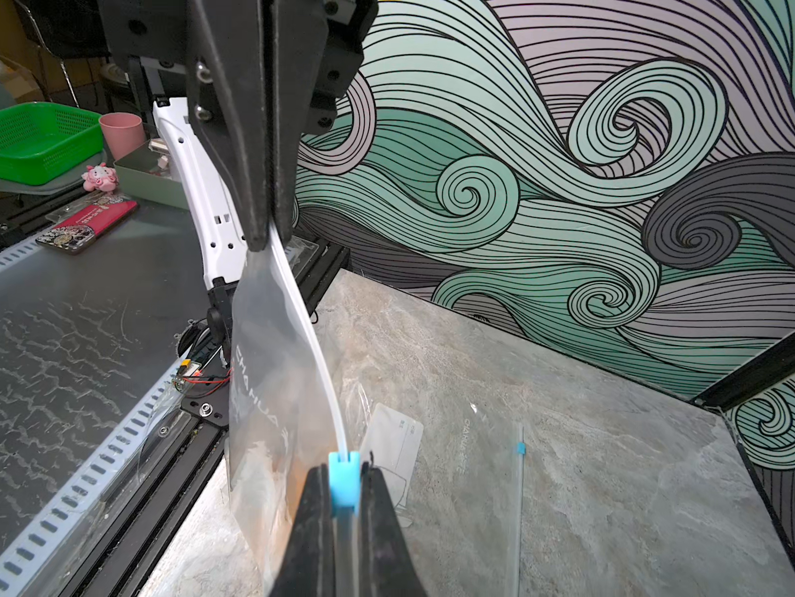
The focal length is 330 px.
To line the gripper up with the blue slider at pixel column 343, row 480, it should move 0.3 cm left and 0.6 cm up.
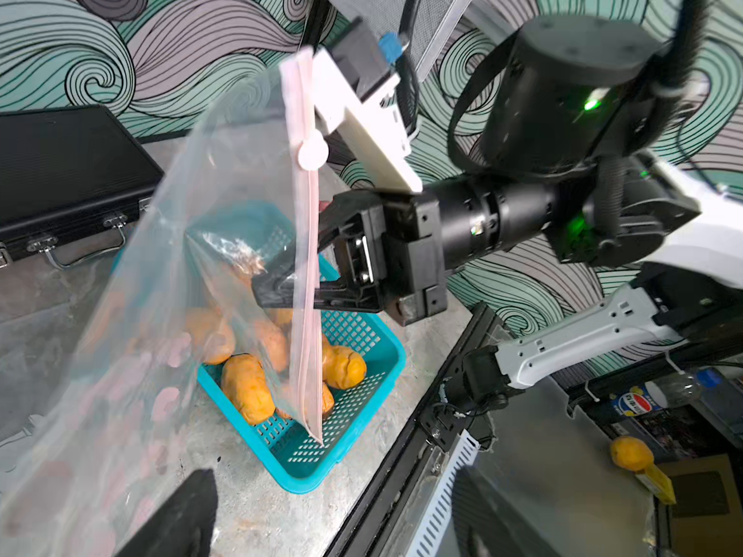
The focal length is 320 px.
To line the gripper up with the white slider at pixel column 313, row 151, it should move 1.0 cm left and 7.6 cm up.
